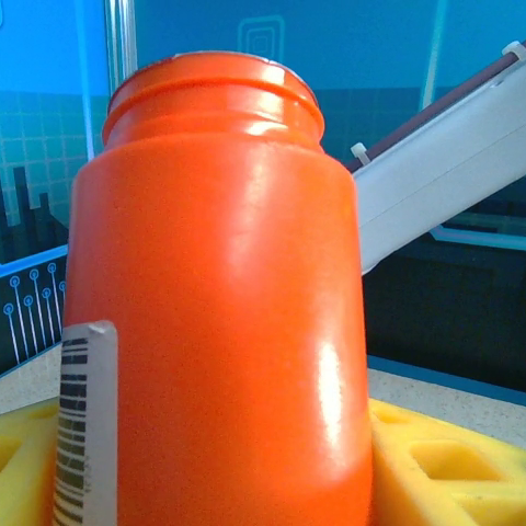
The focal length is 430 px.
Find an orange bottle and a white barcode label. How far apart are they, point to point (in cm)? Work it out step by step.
Orange bottle: pixel (215, 225), depth: about 5.4 cm
White barcode label: pixel (86, 455), depth: about 5.3 cm
Offset in the image plane: about 3.3 cm
Depth offset = 5.4 - 5.3 = 0.1 cm
Distance = sqrt(offset in the image plane^2 + depth offset^2) = sqrt(3.3^2 + 0.1^2) = 3.3 cm
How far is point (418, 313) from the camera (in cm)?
65.0
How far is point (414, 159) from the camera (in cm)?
24.5
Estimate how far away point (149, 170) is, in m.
0.056
